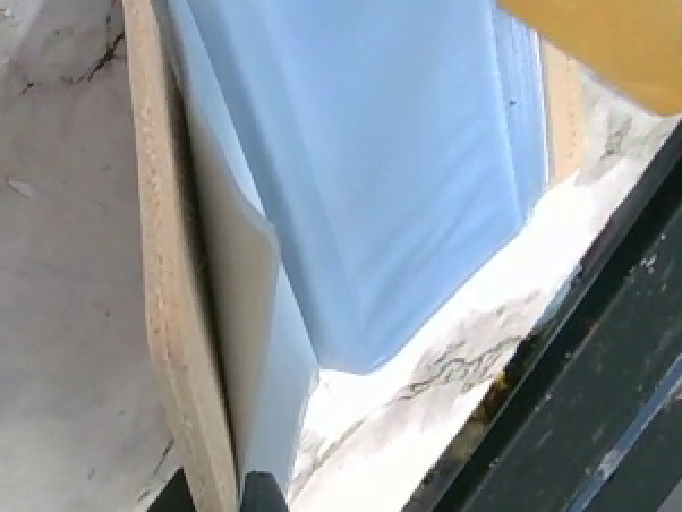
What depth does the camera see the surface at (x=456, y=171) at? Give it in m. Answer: 0.180
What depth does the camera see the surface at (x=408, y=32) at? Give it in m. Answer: 0.159
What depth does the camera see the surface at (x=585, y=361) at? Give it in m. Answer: 0.277
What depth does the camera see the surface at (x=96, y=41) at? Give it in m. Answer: 0.136
